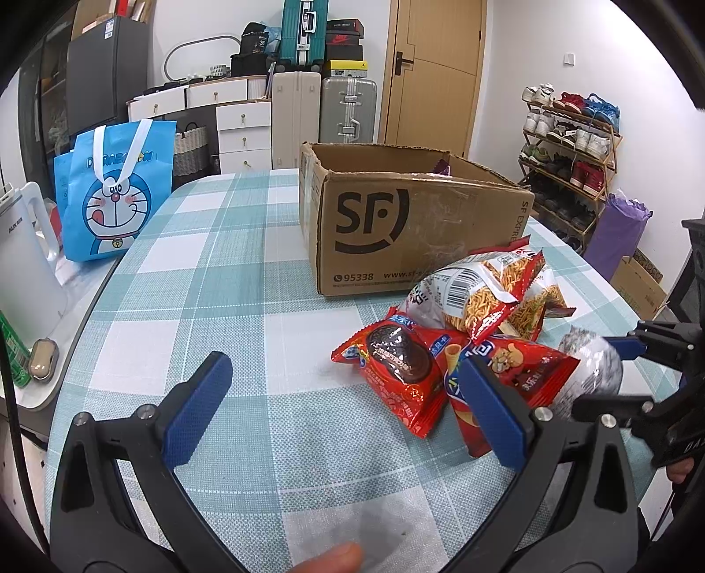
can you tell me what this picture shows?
a robot gripper reaches over a table with a checked cloth, where snack bags lie beside an open cardboard box, with suitcases, drawers and a shoe rack in the room behind.

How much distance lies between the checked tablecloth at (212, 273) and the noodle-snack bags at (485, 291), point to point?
The straight-line distance between the checked tablecloth at (212, 273) and the noodle-snack bags at (485, 291) is 253 millimetres.

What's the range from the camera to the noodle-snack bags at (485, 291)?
The distance from the camera to the noodle-snack bags at (485, 291) comes out to 140 millimetres.

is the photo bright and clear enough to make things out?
yes, it's brightly lit and mostly sharp, with dark rounded corners from the lens.

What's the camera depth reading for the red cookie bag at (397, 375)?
The red cookie bag at (397, 375) sits 156 millimetres from the camera.

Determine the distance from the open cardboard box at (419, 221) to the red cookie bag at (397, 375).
Straight-line distance, the open cardboard box at (419, 221) to the red cookie bag at (397, 375): 124 millimetres.

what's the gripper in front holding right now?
nothing clearly, its jaws are open near the snack bags

